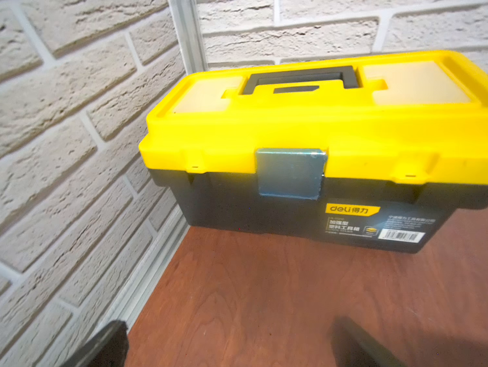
- Report the yellow-lidded black toolbox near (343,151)'s offset above or below the gripper's aim line in the tool frame. (in centimetres) Round it. Positive means up.
= +4
- Determine the axial distance between the fingertips and the yellow-lidded black toolbox. (in centimetres) Round it.
= 13
- For the next grasp on the yellow-lidded black toolbox, shift left or shift right?
= right
